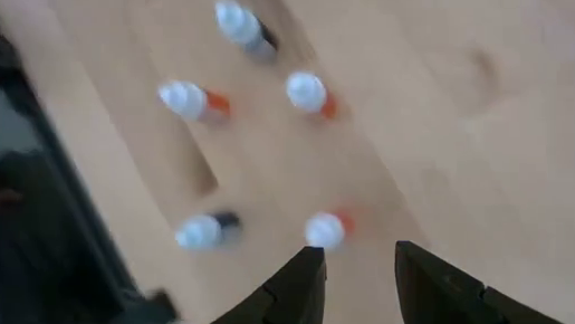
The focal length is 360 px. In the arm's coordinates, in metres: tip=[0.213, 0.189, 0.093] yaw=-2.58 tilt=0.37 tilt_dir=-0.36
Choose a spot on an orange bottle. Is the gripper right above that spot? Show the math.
Orange bottle: at (325, 227)
Going straight down, the gripper lands at: (383, 214)
Gap right in the image ≈ -0.025 m
Gap up in the image ≈ -0.003 m
Image right, in the arm's axes = (cos(yaw), sin(yaw)) = (cos(-2.58), sin(-2.58)) = (-0.846, -0.533)
Image up, in the arm's axes = (-sin(yaw), cos(yaw)) = (0.533, -0.846)
Move = gap right × image right + gap up × image up = -0.025 × (-0.846, -0.533) + (-0.003) × (0.533, -0.846) = (0.020, 0.016) m
New position = tip + move = (0.213, 0.189) + (0.020, 0.016) = (0.233, 0.205) m
Length of the move = √(0.020² + 0.016²) = 0.026 m
Lined up (within 0.02 m)? 0.026 ≥ 0.02, so no
